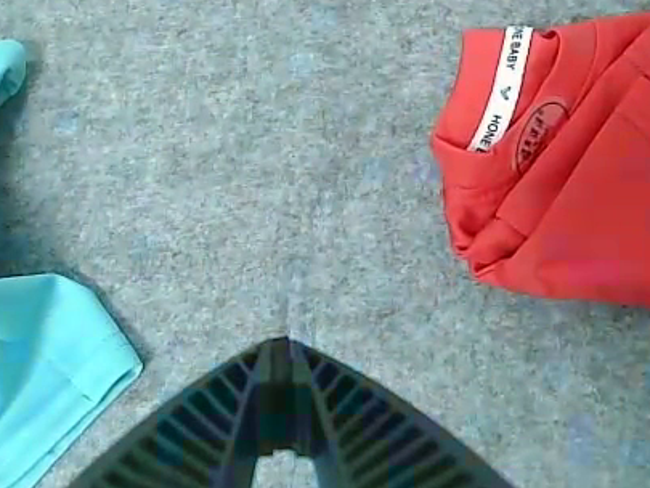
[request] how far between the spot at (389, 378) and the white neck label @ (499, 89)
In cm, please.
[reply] Approximately 12.3 cm.
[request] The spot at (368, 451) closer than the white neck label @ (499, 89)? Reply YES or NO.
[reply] YES
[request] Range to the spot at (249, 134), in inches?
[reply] About 12.7 in from the camera.
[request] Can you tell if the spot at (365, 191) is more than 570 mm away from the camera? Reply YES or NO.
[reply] NO
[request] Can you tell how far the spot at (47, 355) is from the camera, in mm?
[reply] About 318 mm.
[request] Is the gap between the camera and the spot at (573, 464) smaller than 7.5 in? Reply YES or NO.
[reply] NO
